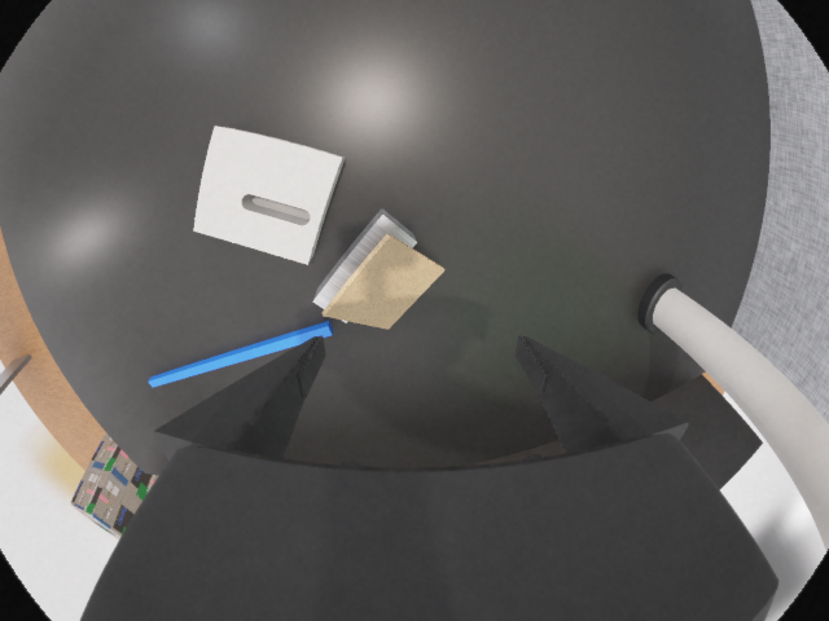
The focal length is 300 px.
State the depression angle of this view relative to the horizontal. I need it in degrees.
60°
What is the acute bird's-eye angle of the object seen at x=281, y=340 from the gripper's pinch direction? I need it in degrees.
15°
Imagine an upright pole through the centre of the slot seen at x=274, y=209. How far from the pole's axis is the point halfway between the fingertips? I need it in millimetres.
109 mm
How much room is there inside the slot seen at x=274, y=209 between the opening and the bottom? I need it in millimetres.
23 mm
